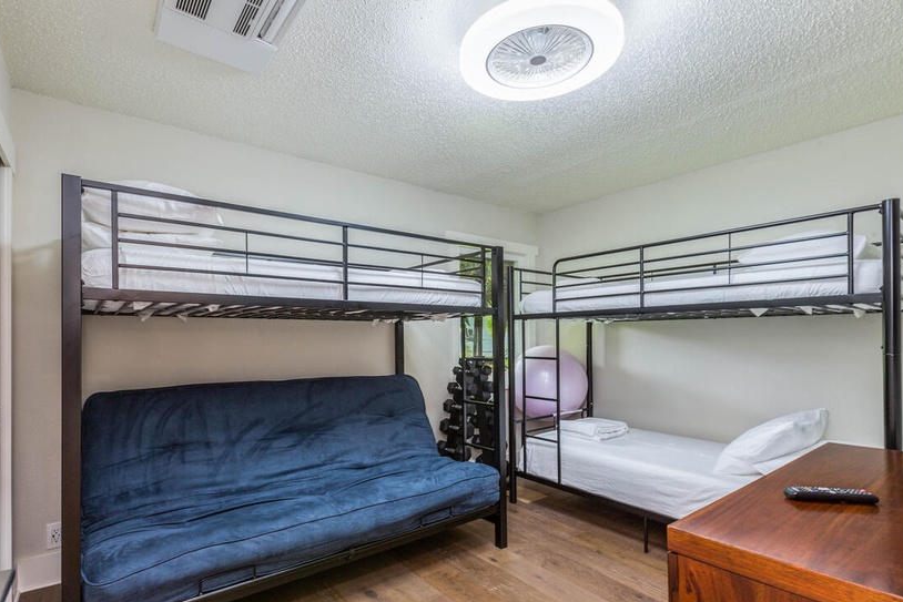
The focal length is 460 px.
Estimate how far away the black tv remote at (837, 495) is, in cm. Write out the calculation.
Opposite edges: (783, 493), (878, 497)
Real size ≈ 21.9 cm
Apparent size = √((878 - 783)² + (497 - 493)²) = 95 px
Distance from the camera = focal length × real size / apparent size = 460 × 21.9 / 95 = 106.0 cm
